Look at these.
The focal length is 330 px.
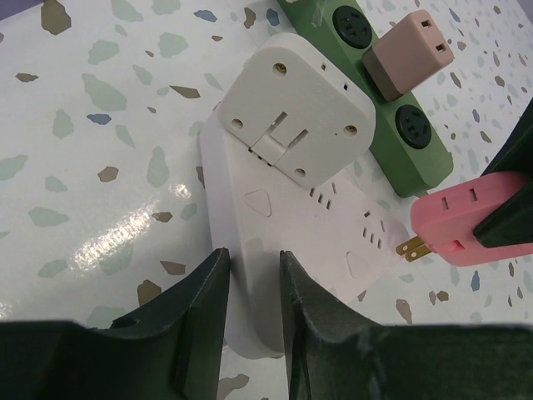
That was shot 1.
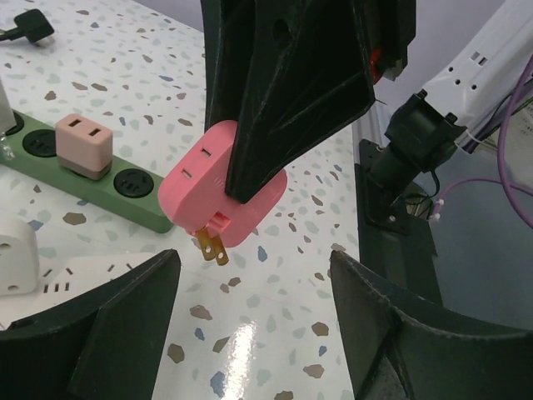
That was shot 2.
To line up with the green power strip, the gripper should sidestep left.
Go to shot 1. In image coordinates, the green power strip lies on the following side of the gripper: right.
